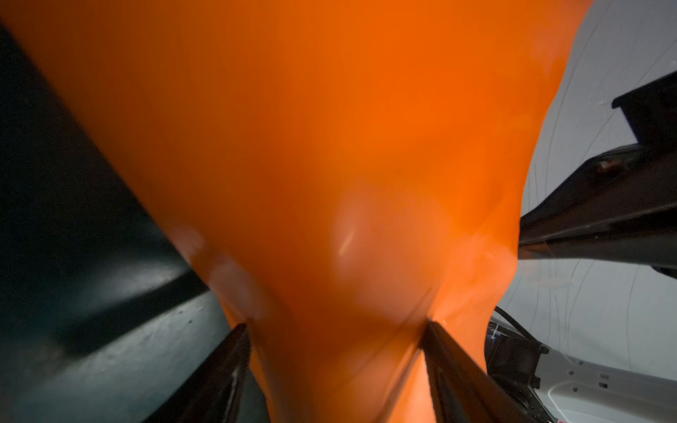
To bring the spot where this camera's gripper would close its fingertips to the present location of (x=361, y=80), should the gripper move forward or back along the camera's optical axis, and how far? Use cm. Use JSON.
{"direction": "back", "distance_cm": 4.7}

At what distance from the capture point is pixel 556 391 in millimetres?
312

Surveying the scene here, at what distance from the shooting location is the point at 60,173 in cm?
6.5

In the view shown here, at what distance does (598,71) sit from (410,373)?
23.39 inches

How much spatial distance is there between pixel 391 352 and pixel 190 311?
3.28 inches

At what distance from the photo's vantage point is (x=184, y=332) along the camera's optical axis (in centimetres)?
10.0

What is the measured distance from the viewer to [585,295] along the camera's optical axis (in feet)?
1.924

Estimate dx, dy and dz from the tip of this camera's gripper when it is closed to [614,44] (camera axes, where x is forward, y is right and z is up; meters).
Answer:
(0.289, 0.455, 0.298)

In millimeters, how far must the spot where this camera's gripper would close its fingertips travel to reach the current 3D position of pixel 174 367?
71

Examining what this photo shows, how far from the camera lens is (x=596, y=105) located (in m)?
0.421

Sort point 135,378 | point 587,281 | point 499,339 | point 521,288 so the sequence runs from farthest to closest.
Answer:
1. point 521,288
2. point 587,281
3. point 499,339
4. point 135,378

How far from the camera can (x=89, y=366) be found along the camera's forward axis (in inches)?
3.17

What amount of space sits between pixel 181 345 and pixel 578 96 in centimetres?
65.7

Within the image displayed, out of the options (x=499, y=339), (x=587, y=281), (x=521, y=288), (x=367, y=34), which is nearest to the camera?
(x=367, y=34)

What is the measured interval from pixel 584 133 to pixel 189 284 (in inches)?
25.80

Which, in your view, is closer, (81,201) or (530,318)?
(81,201)

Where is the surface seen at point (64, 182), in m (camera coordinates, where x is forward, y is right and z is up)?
(0.066, -0.076, 0.007)

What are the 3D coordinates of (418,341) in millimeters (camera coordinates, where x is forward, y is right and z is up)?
(94, 33, -50)

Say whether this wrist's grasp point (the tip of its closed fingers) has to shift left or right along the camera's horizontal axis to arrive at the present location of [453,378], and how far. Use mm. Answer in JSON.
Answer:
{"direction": "right", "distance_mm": 36}

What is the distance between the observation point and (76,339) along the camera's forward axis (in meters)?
0.076

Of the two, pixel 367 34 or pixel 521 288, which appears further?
pixel 521 288

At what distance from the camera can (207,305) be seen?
0.104 meters

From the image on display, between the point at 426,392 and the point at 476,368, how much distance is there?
5.4 cm

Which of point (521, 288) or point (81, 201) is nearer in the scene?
point (81, 201)

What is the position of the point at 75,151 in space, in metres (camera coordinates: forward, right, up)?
(0.066, -0.073, 0.015)

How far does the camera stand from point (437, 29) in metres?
0.053

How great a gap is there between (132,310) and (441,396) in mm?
113
